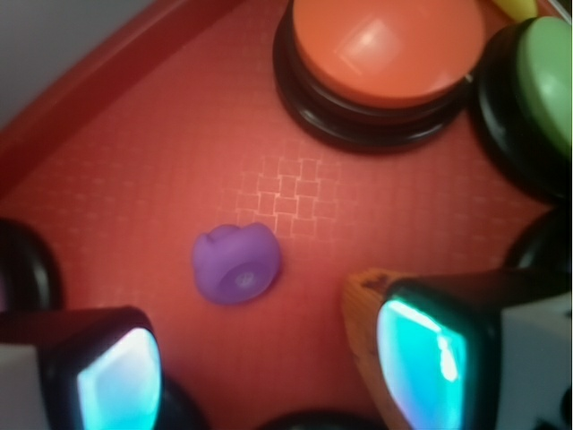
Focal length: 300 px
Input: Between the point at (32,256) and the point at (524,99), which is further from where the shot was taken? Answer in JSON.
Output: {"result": "point at (32,256)"}
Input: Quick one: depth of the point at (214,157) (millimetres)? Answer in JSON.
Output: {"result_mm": 131}
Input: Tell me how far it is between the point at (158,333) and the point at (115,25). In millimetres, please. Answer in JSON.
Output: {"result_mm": 142}
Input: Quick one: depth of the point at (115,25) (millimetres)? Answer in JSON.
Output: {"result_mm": 130}
